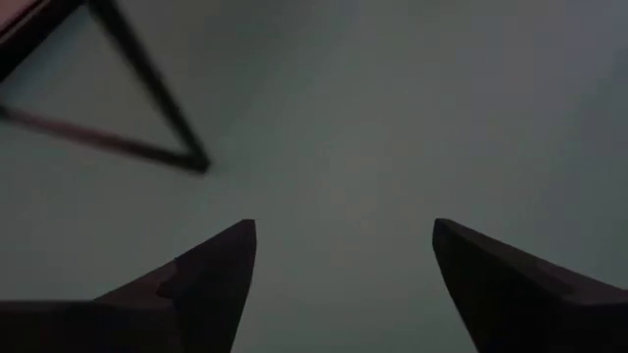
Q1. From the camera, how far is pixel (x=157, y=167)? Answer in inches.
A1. Roughly 8.6 in.

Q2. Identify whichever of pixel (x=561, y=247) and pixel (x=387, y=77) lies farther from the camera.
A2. Pixel (x=387, y=77).

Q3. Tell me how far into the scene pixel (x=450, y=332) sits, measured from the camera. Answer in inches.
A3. Roughly 6.3 in.

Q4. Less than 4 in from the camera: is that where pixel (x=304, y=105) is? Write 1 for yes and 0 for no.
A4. 0

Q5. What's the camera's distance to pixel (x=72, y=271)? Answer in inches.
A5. Roughly 7.3 in.

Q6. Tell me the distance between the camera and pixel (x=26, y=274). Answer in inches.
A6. Roughly 7.3 in.

